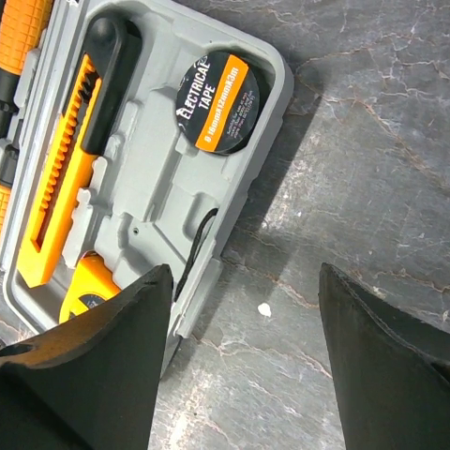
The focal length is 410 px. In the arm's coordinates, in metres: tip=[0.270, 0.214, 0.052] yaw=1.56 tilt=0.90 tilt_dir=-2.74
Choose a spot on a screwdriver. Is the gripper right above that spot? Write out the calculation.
Screwdriver: pixel (25, 18)
Where the gripper would land: (288, 256)
Error right in the image ≈ -0.143 m
Error up in the image ≈ 0.125 m
Image right, in the arm's axes = (cos(yaw), sin(yaw)) = (cos(1.56), sin(1.56)) = (0.011, 1.000)
Image up, in the arm's axes = (-sin(yaw), cos(yaw)) = (-1.000, 0.011)
Move = error right * image right + error up * image up = -0.143 * (0.011, 1.000) + 0.125 * (-1.000, 0.011) = (-0.127, -0.142) m
New position = tip + move = (0.270, 0.214) + (-0.127, -0.142) = (0.143, 0.072) m
Length of the move = sqrt((-0.127)^2 + (-0.142)^2) = 0.191 m
Lined up (within 0.02 m)? 0.191 >= 0.02, so no
